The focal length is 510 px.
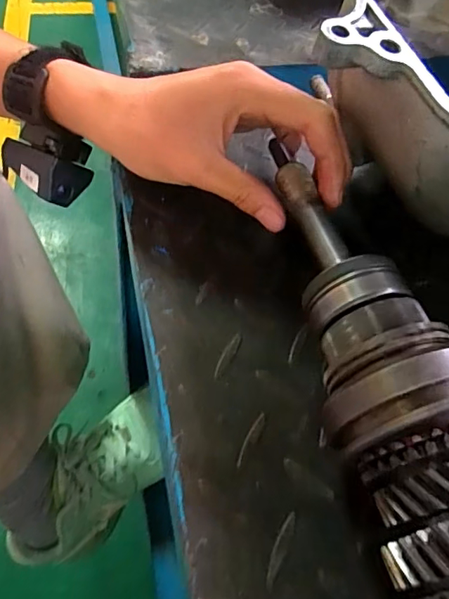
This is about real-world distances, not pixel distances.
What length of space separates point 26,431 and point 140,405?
0.136 m

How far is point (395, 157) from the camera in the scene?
0.770ft

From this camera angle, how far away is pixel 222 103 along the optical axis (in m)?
0.245

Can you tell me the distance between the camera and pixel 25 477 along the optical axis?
561mm

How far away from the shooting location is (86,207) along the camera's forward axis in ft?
3.872

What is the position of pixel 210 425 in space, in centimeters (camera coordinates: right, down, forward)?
(-0.7, 5.3, 24.8)

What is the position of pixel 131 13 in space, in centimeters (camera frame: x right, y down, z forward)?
(-8.7, -26.5, 42.0)

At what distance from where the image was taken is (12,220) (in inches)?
17.00

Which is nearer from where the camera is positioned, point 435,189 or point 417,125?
point 417,125

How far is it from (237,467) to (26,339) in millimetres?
313

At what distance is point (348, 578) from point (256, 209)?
0.166 metres

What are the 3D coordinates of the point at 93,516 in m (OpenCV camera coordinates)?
(-0.143, 0.223, 0.611)

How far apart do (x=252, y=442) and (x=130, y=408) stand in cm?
39.8

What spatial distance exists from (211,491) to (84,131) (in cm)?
19.2

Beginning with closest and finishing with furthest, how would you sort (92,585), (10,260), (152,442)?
(10,260)
(152,442)
(92,585)

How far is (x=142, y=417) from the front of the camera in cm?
61.3

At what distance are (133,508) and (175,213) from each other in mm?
657

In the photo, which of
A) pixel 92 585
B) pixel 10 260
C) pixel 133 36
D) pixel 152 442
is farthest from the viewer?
pixel 92 585

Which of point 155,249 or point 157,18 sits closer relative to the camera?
point 155,249

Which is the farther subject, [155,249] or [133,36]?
[133,36]

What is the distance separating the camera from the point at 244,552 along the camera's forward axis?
8.96 inches

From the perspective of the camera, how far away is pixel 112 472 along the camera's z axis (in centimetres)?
59.4

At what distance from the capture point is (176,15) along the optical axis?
42.3cm
